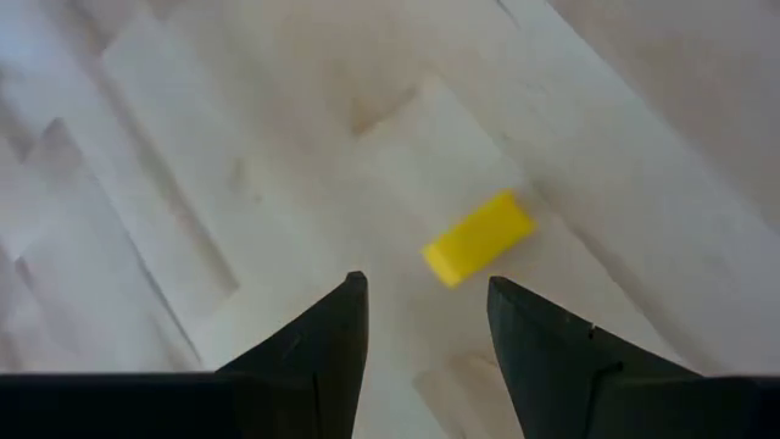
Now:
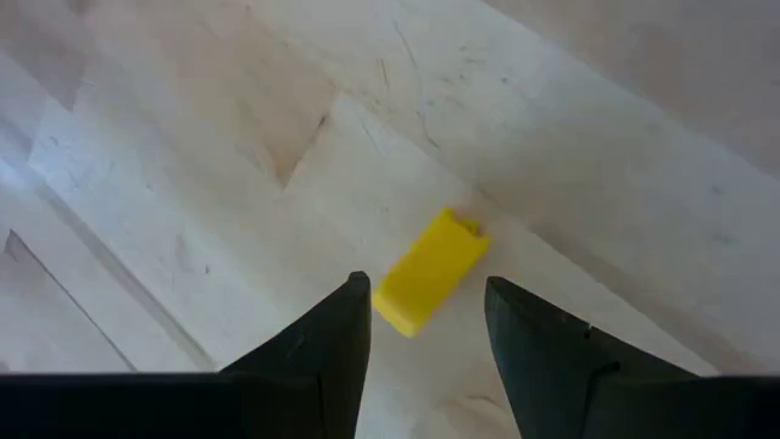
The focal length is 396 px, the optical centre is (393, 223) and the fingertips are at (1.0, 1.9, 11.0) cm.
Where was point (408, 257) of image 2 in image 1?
[462, 226]
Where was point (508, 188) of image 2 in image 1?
[557, 186]
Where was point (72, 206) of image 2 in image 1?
[133, 105]
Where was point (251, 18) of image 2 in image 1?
out of view
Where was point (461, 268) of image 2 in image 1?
[507, 241]
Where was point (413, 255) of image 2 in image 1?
[466, 225]
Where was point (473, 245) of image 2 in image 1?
[520, 225]
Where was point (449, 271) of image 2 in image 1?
[496, 241]
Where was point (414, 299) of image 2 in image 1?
[462, 257]
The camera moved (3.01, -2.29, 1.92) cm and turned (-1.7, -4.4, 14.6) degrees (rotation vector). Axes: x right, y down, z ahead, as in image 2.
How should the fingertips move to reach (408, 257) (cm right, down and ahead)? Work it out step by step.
Match in image 1: (462, 226)
Lens distortion: small
Corrected for the turn = (462, 226) rotated by (1.7, 4.4, -14.6) degrees = (491, 193)
Disparity in x = 491 − 408 = 83 px
Pixels from centre = 491 − 393 = 98 px
Depth = (focal length × move right − pixels from centre × move ahead) ÷ disparity = (396 × 3.01 − 98 × 1.92) ÷ 83 = (1191.96 − 188.16) ÷ 83 = 1003.8 ÷ 83 = 12.1 cm
Right of the camera = (x − centre x) × depth ÷ focal length = (408 − 393) × 12.1 ÷ 396 = 0.5 cm
Down from the camera = (y − centre y) × depth ÷ focal length = (257 − 223) × 12.1 ÷ 396 = 1.0 cm
Offset = (right, down, depth) − fingertips = (0.5, 1.0, 12.1) − (1.0, 1.9, 11.0) = (-0.5, -0.9, 1.1) cm
Is that point where the fingertips would close? maybe
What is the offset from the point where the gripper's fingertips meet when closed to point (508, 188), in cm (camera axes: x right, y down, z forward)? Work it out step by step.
Match in image 1: (557, 186)
Lens distortion: small
Corrected for the turn = (557, 186) rotated by (1.7, 4.4, -14.6) degrees = (577, 127)
Disparity in x = 577 − 508 = 69 px
Pixels from centre = 577 − 393 = 184 px
Depth = (focal length × move right − pixels from centre × move ahead) ÷ disparity = (396 × 3.01 − 184 × 1.92) ÷ 69 = (1191.96 − 353.28) ÷ 69 = 838.68 ÷ 69 = 12.2 cm
Right of the camera = (x − centre x) × depth ÷ focal length = (508 − 393) × 12.2 ÷ 396 = 3.5 cm
Down from the camera = (y − centre y) × depth ÷ focal length = (188 − 223) × 12.2 ÷ 396 = -1.1 cm
Offset = (right, down, depth) − fingertips = (3.5, -1.1, 12.2) − (1.0, 1.9, 11.0) = (2.5, -3.0, 1.2) cm
Is that point where the fingertips would close? no
